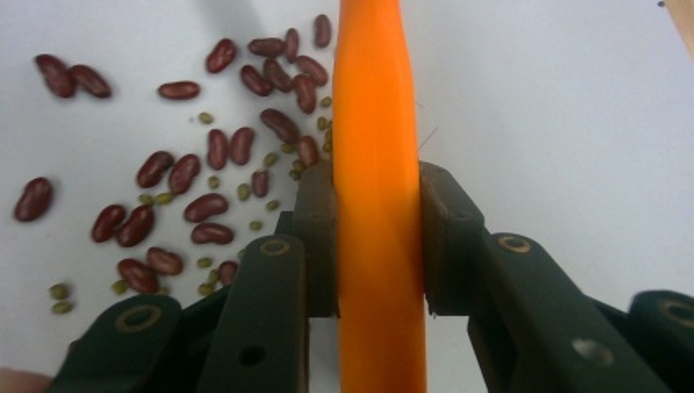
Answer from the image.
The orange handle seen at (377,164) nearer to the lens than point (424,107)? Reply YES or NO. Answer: YES
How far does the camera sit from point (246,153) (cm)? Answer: 14.1 cm
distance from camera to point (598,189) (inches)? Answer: 7.6 in
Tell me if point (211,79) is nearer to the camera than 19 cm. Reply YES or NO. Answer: YES
